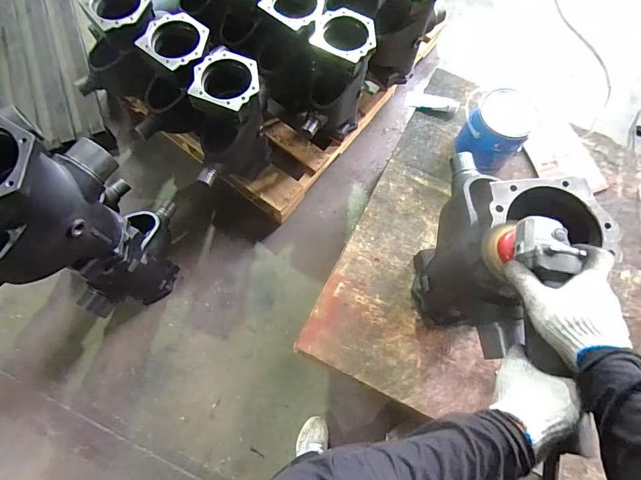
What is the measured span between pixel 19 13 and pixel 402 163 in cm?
142.3

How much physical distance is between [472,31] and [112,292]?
195.0 cm

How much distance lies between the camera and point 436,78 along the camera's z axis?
3.727 ft

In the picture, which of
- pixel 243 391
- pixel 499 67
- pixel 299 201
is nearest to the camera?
pixel 243 391

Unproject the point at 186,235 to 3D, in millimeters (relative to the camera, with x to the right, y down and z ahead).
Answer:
(-507, -17, 1431)

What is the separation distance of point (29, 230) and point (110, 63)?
693 millimetres

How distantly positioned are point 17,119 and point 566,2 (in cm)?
239.9

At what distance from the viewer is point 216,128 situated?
1.082 m

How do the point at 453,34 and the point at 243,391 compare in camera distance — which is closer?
the point at 243,391

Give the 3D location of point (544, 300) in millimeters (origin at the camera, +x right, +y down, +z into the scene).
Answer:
(232, 62, 392)

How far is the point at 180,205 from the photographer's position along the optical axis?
1.499 meters

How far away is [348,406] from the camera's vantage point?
1292mm

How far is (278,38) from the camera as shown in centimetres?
121.8

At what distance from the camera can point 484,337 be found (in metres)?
0.716

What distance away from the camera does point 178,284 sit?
1355 millimetres

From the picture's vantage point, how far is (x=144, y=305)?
1.332 meters

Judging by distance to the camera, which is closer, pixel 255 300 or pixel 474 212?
pixel 474 212

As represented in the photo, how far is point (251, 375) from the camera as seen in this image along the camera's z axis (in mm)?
1289

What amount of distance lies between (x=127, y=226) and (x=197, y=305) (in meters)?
0.455

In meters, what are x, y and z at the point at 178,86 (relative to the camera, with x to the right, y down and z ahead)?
(-0.395, -0.427, 1.055)

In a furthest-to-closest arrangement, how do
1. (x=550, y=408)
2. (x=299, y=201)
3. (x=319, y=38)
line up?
(x=299, y=201), (x=319, y=38), (x=550, y=408)

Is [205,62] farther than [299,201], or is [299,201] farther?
[299,201]

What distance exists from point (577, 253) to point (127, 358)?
1.331 meters
